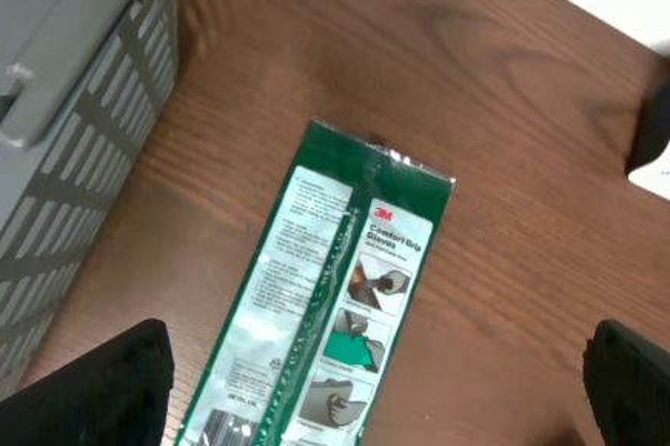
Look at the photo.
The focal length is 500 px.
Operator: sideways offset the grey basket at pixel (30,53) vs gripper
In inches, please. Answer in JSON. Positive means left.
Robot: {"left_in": 3.7}
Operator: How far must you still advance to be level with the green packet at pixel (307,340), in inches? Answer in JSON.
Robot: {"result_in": 8.8}
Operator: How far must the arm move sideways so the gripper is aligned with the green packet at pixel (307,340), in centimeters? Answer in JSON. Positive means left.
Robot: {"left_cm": 5.5}
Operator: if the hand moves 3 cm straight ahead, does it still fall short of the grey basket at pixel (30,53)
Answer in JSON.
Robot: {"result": true}
